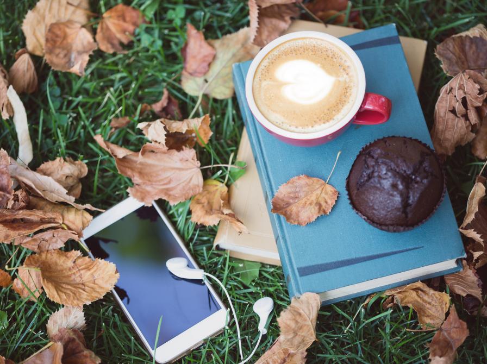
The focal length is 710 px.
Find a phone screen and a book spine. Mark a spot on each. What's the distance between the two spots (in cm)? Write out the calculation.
Phone screen: at (152, 275), depth ≈ 62.1 cm
Book spine: at (262, 181), depth ≈ 61.1 cm
Gap across the image ≈ 12.6 cm
Depth gap = 62.1 - 61.1 = 1.0 cm
Total distance = √(gap across the image² + depth gap²) = √(12.6² + 1.0²) = 12.6 cm
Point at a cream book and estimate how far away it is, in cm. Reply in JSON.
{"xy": [251, 183], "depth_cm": 63.2}
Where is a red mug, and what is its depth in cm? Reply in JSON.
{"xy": [356, 114], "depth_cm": 55.0}
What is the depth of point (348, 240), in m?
0.575
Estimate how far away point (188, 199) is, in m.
0.642
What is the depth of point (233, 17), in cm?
68.2
